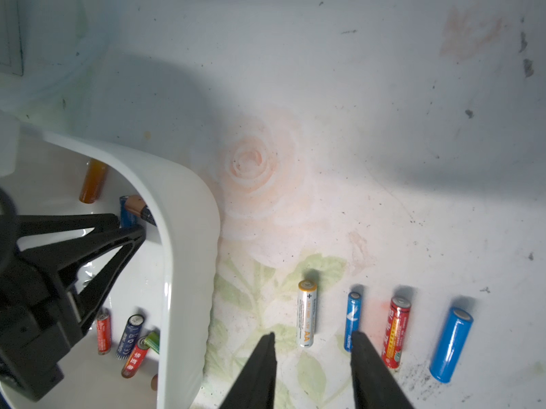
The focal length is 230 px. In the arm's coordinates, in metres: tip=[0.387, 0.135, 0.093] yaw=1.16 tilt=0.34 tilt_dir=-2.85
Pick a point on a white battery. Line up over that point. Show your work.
White battery: at (307, 287)
Going straight down, the gripper lands at: (332, 259)
Offset right in the picture ≈ -0.017 m
Offset up in the picture ≈ -0.019 m
Picture right, in the arm's axes = (cos(yaw), sin(yaw)) = (cos(1.16), sin(1.16)) = (0.399, 0.917)
Picture up, in the arm's axes = (-sin(yaw), cos(yaw)) = (-0.917, 0.399)
Move = offset right · picture right + offset up · picture up = -0.017 · (0.399, 0.917) + (-0.019) · (-0.917, 0.399) = (0.011, -0.023) m
Goal = tip + move = (0.387, 0.135) + (0.011, -0.023) = (0.398, 0.112) m
Length of the move = √(0.011² + (-0.023)²) = 0.025 m
Lined up to begin with (within 0.02 m)? 0.025 ≥ 0.02, so no
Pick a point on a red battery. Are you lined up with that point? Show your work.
Red battery: at (401, 305)
Going straight down, the gripper lands at: (332, 259)
Offset right in the picture ≈ 0.050 m
Offset up in the picture ≈ -0.024 m
Picture right, in the arm's axes = (cos(yaw), sin(yaw)) = (cos(1.16), sin(1.16)) = (0.399, 0.917)
Picture up, in the arm's axes = (-sin(yaw), cos(yaw)) = (-0.917, 0.399)
Move = offset right · picture right + offset up · picture up = 0.050 · (0.399, 0.917) + (-0.024) · (-0.917, 0.399) = (0.042, 0.036) m
Goal = tip + move = (0.387, 0.135) + (0.042, 0.036) = (0.429, 0.171) m
Length of the move = √(0.042² + 0.036²) = 0.055 m
Lined up (within 0.02 m)? 0.055 ≥ 0.02, so no
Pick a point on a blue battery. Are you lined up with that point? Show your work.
Blue battery: at (460, 320)
Going straight down, the gripper lands at: (332, 259)
Offset right in the picture ≈ 0.086 m
Offset up in the picture ≈ -0.028 m
Picture right, in the arm's axes = (cos(yaw), sin(yaw)) = (cos(1.16), sin(1.16)) = (0.399, 0.917)
Picture up, in the arm's axes = (-sin(yaw), cos(yaw)) = (-0.917, 0.399)
Move = offset right · picture right + offset up · picture up = 0.086 · (0.399, 0.917) + (-0.028) · (-0.917, 0.399) = (0.060, 0.068) m
Goal = tip + move = (0.387, 0.135) + (0.060, 0.068) = (0.447, 0.203) m
Length of the move = √(0.060² + 0.068²) = 0.091 m
Lined up (within 0.02 m)? 0.091 ≥ 0.02, so no
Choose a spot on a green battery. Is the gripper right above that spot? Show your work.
Green battery: at (153, 337)
Going straight down, the gripper lands at: (332, 259)
Offset right in the picture ≈ -0.170 m
Offset up in the picture ≈ -0.090 m
Picture right, in the arm's axes = (cos(yaw), sin(yaw)) = (cos(1.16), sin(1.16)) = (0.399, 0.917)
Picture up, in the arm's axes = (-sin(yaw), cos(yaw)) = (-0.917, 0.399)
Move = offset right · picture right + offset up · picture up = -0.170 · (0.399, 0.917) + (-0.090) · (-0.917, 0.399) = (0.015, -0.192) m
Goal = tip + move = (0.387, 0.135) + (0.015, -0.192) = (0.402, -0.057) m
Length of the move = √(0.015² + (-0.192)²) = 0.193 m
Lined up (within 0.02 m)? 0.193 ≥ 0.02, so no
